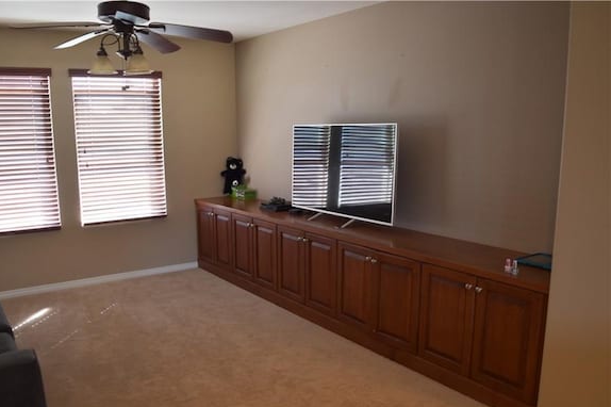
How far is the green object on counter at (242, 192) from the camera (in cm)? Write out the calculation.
Edge pixels: (231, 191), (257, 194)
Real span ≈ 28.2 cm
Span in the image = √((257 − 231)² + (194 − 191)²) = 26 px
Focal length ≈ 510 px
Distance from the camera = focal length × real span ÷ span in the image = 510 × 28.2 ÷ 26 = 553.2 cm
